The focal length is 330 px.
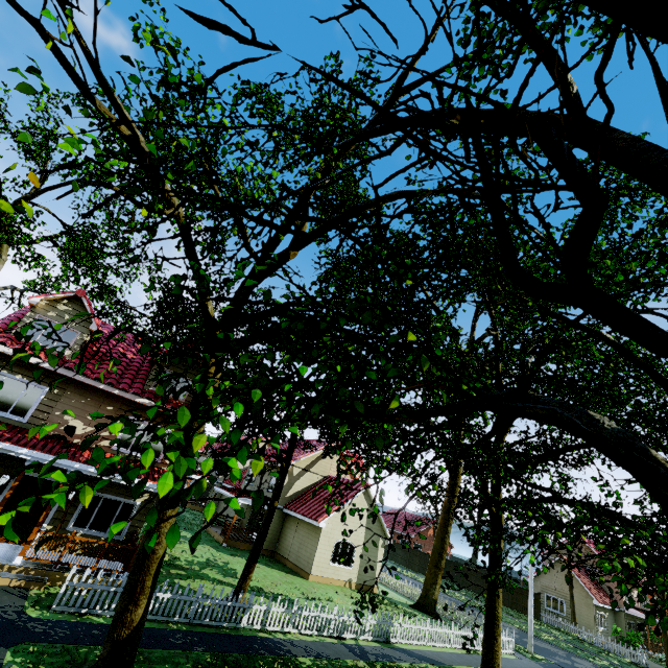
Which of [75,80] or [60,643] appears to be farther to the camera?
[60,643]

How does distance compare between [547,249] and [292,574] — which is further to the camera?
[292,574]

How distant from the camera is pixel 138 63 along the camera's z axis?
4.60 metres

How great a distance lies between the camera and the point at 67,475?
2.32 meters

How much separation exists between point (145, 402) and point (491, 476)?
1417 cm

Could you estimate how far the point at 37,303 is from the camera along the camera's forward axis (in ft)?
43.3

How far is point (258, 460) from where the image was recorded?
8.43ft

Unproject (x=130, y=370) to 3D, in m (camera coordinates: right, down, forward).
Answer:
(-9.39, 1.67, 15.45)

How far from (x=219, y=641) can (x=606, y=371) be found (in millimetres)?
17668

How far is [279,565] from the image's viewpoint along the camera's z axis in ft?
75.3

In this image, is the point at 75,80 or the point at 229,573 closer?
the point at 75,80

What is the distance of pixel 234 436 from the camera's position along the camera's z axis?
2654 millimetres

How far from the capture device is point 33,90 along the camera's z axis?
133 inches

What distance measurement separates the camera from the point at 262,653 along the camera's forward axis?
10648 millimetres

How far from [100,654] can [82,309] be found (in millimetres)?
11952

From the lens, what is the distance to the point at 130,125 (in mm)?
6418

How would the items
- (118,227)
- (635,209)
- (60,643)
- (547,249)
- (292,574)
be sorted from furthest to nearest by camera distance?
(292,574), (547,249), (118,227), (60,643), (635,209)

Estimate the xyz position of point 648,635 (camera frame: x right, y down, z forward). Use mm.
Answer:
(32034, 30653, 34000)

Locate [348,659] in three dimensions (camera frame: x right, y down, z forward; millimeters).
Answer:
(514, 11871, 12195)

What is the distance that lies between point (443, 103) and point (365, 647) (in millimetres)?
18609

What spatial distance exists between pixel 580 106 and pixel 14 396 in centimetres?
1791

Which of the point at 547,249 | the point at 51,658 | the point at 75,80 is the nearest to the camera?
the point at 75,80

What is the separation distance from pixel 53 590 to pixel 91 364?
7742mm
